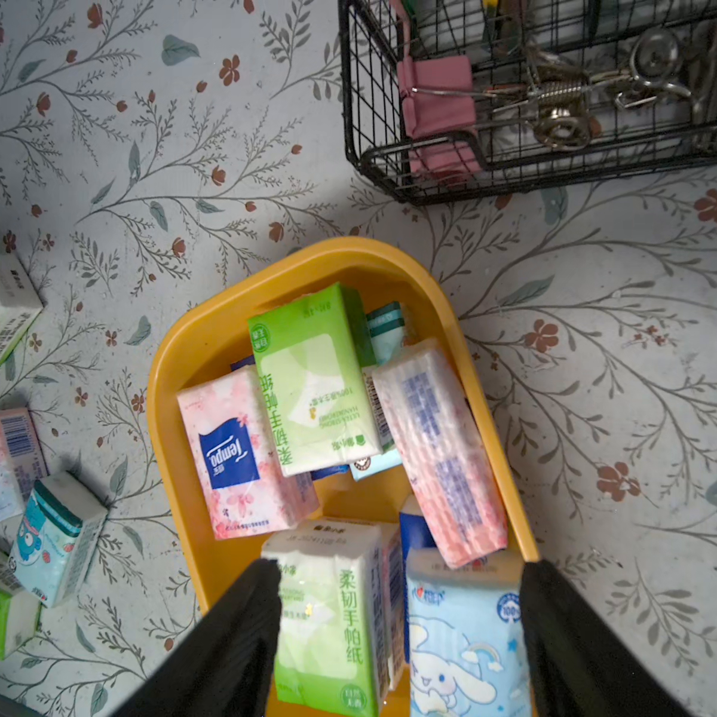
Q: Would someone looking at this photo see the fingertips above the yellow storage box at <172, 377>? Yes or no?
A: No.
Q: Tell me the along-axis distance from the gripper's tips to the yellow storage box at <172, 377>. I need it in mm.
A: 120 mm.
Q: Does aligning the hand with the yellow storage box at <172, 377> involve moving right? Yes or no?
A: No.
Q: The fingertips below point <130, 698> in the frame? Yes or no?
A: No.
